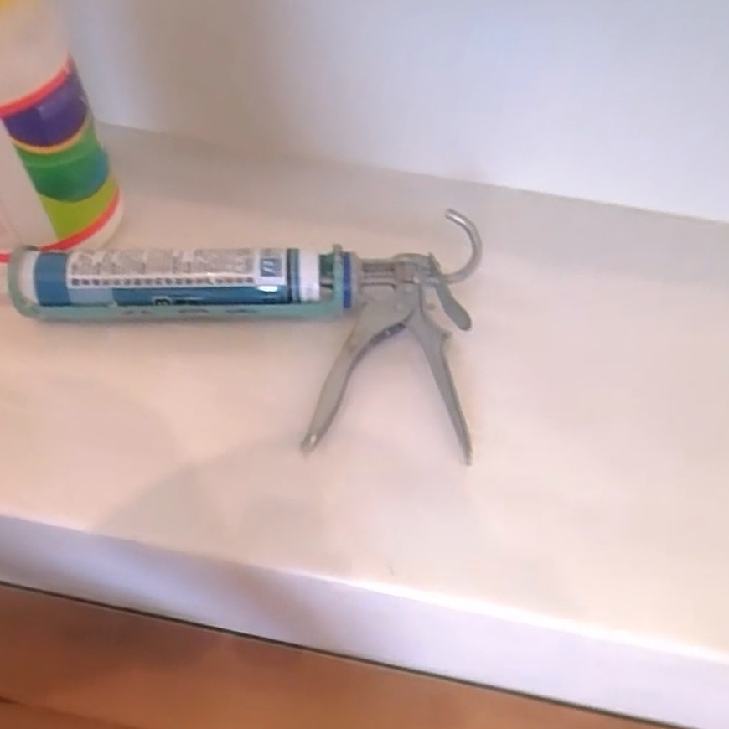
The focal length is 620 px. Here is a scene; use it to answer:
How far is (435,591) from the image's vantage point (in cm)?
37.1

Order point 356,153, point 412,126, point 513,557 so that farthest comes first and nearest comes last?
point 356,153, point 412,126, point 513,557

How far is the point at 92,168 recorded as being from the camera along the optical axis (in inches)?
19.06

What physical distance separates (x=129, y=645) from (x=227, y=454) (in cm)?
22.5

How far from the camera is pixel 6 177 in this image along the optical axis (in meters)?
0.443

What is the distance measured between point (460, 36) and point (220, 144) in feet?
1.074

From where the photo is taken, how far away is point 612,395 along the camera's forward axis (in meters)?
0.488

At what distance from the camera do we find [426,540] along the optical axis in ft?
1.269

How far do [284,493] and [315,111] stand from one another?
351 mm

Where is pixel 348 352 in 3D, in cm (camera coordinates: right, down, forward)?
(-1.1, -0.8, 44.1)

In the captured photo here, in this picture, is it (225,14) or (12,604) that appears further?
(12,604)

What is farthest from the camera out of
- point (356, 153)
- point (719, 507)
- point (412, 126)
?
point (356, 153)

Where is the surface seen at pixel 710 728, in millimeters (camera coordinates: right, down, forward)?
(282, 296, 490)

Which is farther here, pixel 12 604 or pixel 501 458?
pixel 12 604

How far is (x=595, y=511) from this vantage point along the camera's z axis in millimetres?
420

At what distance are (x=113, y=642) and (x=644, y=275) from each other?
21.90 inches

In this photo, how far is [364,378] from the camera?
45.8 centimetres

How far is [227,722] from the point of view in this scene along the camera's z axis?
1.630 ft

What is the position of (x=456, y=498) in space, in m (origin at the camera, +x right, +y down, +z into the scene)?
(0.061, 0.088, 0.407)

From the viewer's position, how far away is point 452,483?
1.353 ft

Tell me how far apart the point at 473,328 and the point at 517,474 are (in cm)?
11.8

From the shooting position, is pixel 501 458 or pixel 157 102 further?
pixel 157 102

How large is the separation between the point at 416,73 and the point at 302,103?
0.134 meters
